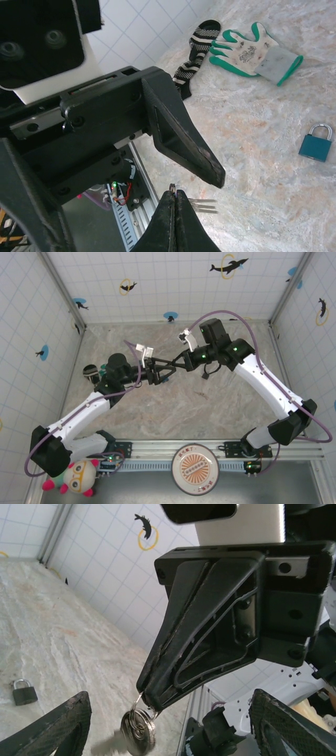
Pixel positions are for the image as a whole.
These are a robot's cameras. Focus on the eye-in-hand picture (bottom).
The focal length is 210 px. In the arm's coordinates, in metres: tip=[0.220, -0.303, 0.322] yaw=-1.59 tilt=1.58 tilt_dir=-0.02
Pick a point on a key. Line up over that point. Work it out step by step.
Key: pixel (139, 732)
Going straight down, the gripper lands at: (170, 701)
Offset right in the image ≈ -0.008 m
Offset up in the image ≈ -0.013 m
Image right, in the arm's axes = (cos(yaw), sin(yaw)) = (cos(-1.59), sin(-1.59)) = (-0.019, -1.000)
Image up, in the arm's axes = (-sin(yaw), cos(yaw)) = (1.000, -0.019)
Move = offset right · image right + offset up · image up = -0.008 · (-0.019, -1.000) + (-0.013) · (1.000, -0.019) = (-0.013, 0.008) m
New position = tip + move = (0.220, -0.303) + (-0.013, 0.008) = (0.207, -0.295) m
Length of the move = √((-0.013)² + 0.008²) = 0.015 m
Already lined up (within 0.02 m)? 0.015 < 0.02, so yes
